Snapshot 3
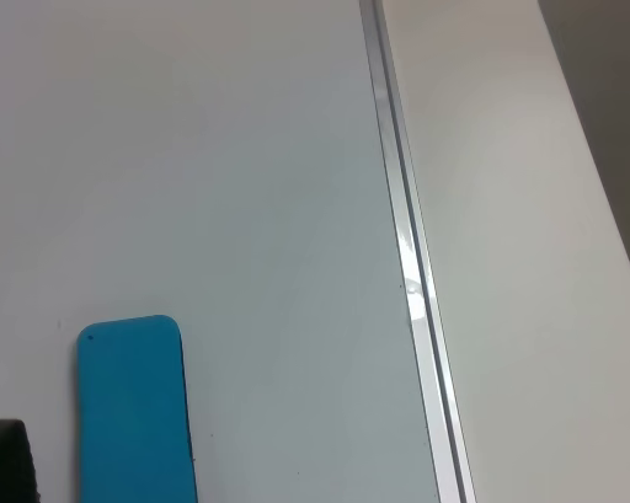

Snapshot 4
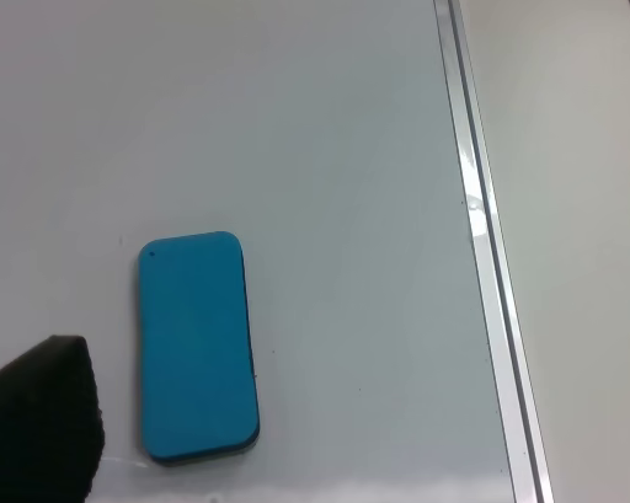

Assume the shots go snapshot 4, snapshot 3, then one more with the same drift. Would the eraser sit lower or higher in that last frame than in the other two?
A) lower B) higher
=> A
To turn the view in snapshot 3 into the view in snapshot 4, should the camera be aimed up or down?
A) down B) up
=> A
